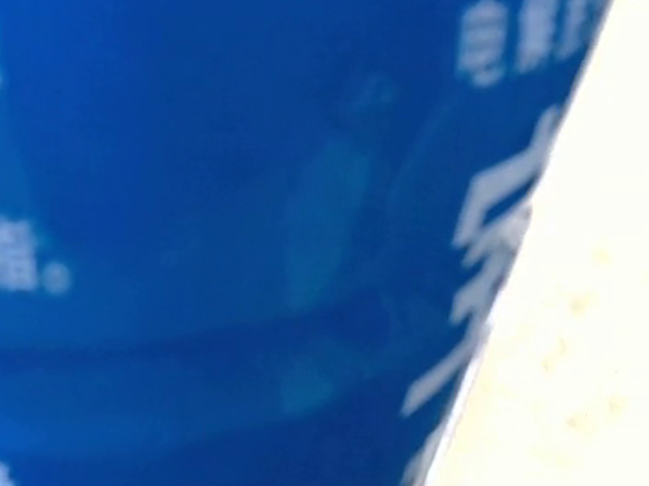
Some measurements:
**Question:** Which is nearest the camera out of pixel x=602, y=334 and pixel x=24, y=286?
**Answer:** pixel x=24, y=286

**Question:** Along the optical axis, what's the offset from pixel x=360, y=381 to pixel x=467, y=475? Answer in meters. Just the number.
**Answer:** 0.215

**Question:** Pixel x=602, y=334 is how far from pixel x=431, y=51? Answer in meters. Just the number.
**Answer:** 0.271

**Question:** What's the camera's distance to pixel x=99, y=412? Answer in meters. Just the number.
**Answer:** 0.046

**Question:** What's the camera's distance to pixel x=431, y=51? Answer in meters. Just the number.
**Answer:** 0.046

